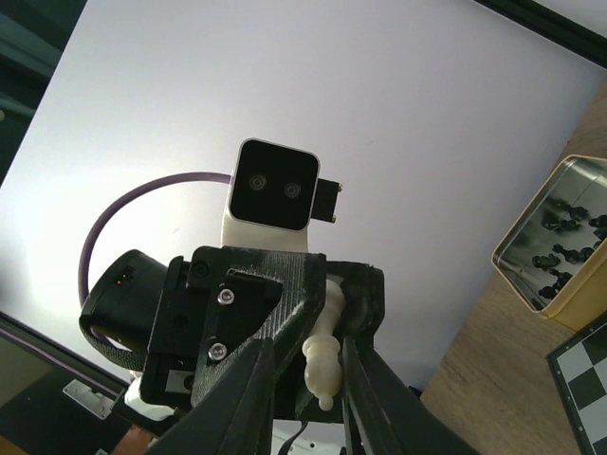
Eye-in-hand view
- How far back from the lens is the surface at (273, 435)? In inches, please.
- 17.0 inches.
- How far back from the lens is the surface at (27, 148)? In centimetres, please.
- 76.0 centimetres.
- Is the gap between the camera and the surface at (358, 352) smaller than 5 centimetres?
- No.
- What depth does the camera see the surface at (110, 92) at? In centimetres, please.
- 74.3 centimetres.
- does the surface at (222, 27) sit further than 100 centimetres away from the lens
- No.
